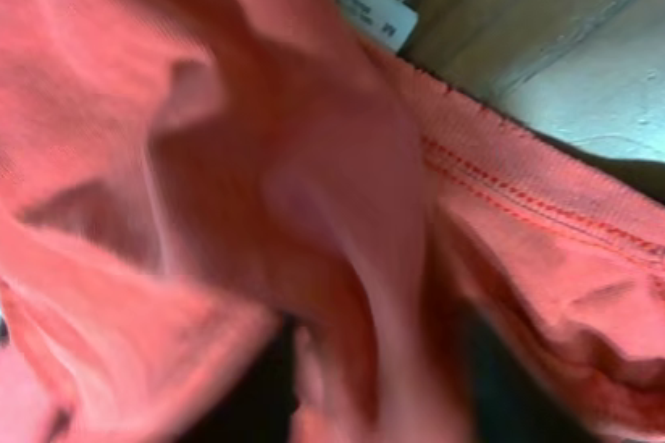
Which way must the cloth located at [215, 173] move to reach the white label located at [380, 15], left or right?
right

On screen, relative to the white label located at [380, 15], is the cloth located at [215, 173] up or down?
down

